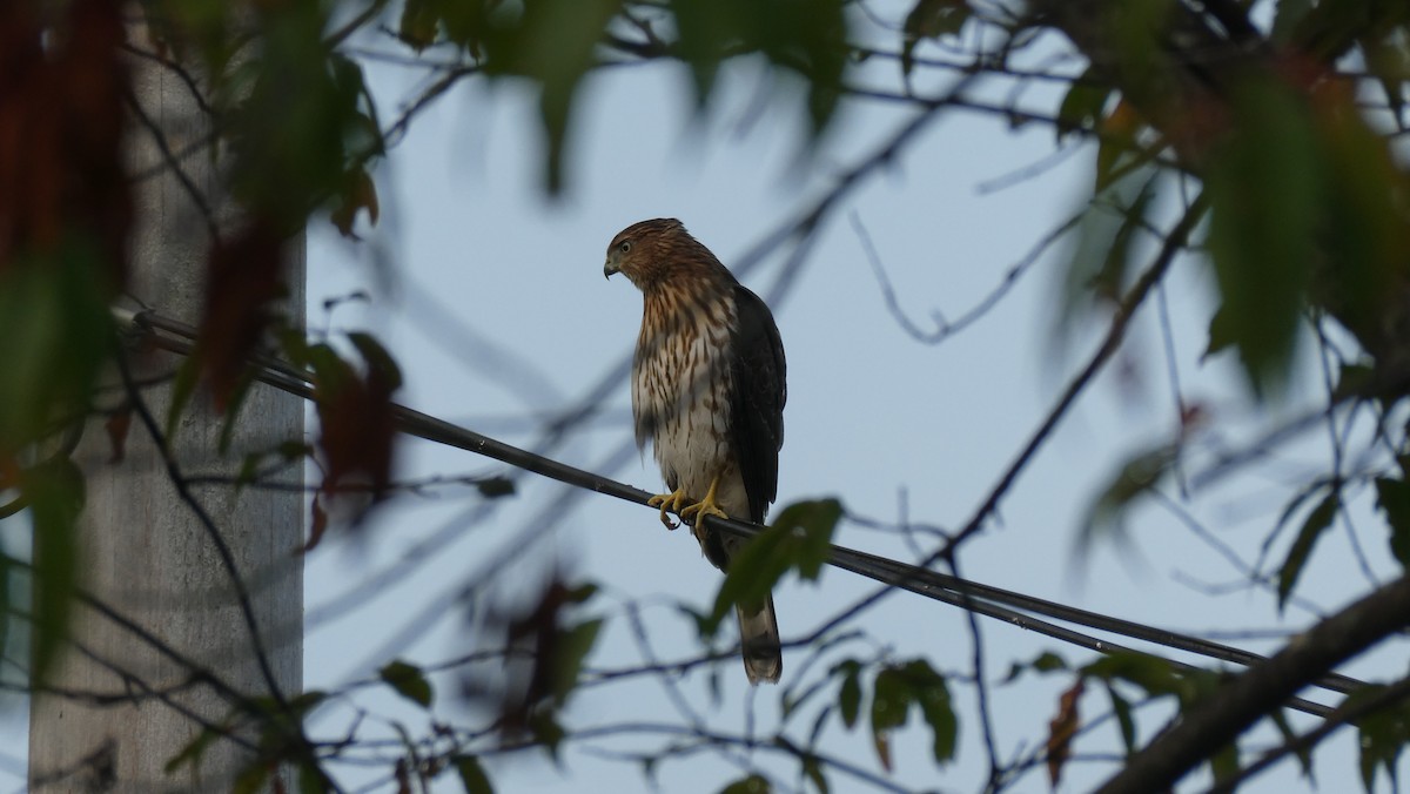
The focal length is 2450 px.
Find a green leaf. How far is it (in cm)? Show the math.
Location: (1264, 224)
Opposite edges: (1260, 394), (1268, 78)
Apparent size = sqrt((1268 - 1260)**2 + (394 - 78)**2) = 316 px
True size ~ 10.5 cm
Distance from the camera = focal length * true size / apparent size = 2450 * 10.5 / 316 = 81.4 cm
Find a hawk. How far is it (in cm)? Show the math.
Location: (705, 401)
Opposite edges: (667, 219), (769, 680)
Apparent size = sqrt((769 - 667)**2 + (680 - 219)**2) = 472 px
True size ~ 38.5 cm
Distance from the camera = focal length * true size / apparent size = 2450 * 38.5 / 472 = 199.8 cm
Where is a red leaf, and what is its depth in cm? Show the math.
Location: (239, 303)
Opposite edges: (217, 406), (261, 219)
Apparent size = sqrt((261 - 217)**2 + (406 - 219)**2) = 192 px
True size ~ 7.0 cm
Distance from the camera = focal length * true size / apparent size = 2450 * 7.0 / 192 = 89.3 cm
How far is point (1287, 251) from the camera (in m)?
0.807
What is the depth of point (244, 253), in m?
0.890
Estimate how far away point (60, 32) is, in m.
0.865
